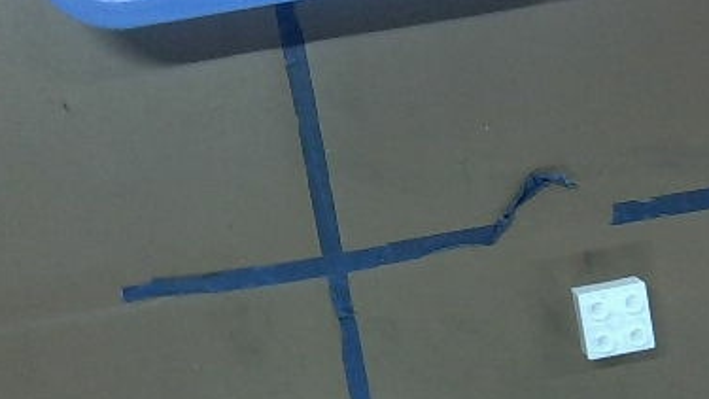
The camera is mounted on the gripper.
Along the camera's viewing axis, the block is 40.1 cm out.
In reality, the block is 3.2 cm wide.
